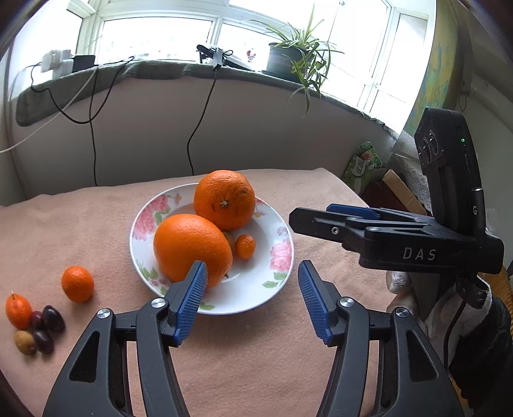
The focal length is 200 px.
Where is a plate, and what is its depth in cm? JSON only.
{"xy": [253, 281], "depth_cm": 18.9}
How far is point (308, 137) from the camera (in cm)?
58.5
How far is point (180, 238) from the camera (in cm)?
14.8
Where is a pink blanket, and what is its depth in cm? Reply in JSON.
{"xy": [260, 362], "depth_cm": 13.6}
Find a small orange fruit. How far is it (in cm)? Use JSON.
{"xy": [244, 243], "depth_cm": 21.2}
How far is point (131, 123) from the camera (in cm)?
31.7
